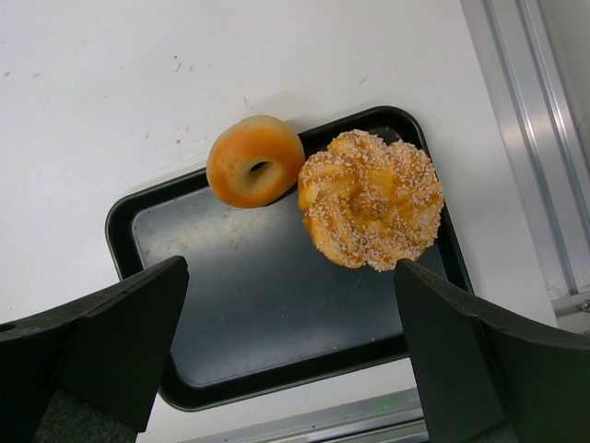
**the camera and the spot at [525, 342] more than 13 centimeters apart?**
No

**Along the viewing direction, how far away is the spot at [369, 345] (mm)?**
About 373 millimeters from the camera.

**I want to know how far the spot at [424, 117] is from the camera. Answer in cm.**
35.9 centimeters or so.

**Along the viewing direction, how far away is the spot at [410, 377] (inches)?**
It's roughly 14.8 inches from the lens.

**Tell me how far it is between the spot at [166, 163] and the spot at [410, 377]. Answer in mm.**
Just about 346 millimeters.

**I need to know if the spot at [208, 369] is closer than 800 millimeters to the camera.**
Yes

